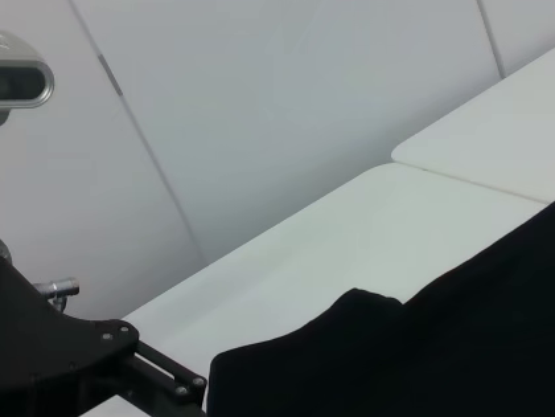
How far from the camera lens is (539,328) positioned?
0.490 m

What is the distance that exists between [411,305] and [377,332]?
34 mm

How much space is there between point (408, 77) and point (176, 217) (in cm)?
28.7

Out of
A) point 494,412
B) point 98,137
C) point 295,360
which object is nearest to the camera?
point 494,412

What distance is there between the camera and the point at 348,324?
58.7 centimetres

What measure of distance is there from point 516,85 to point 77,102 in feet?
1.484

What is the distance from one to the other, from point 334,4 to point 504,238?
1.049ft

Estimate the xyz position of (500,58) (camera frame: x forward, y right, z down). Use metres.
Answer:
(0.885, 0.244, -0.164)

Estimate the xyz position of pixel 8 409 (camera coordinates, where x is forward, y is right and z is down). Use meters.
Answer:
(0.313, -0.105, 0.078)

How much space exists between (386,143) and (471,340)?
1.268ft

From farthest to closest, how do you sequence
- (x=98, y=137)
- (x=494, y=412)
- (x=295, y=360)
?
1. (x=98, y=137)
2. (x=295, y=360)
3. (x=494, y=412)

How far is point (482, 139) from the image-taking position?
77.1 centimetres

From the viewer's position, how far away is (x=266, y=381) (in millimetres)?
565

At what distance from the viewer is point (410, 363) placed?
1.690 ft

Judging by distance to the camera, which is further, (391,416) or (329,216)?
(329,216)

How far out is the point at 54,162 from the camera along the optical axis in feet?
2.471

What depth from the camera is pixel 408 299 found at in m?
0.581

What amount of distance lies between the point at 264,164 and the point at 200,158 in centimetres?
6.9

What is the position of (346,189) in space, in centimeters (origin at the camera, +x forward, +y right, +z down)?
(80.6, 7.0, -1.9)

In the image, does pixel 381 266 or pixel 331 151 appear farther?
pixel 331 151

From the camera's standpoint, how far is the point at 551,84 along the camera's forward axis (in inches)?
32.14

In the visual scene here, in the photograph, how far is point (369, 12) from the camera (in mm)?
813

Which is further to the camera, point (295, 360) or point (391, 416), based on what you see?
point (295, 360)
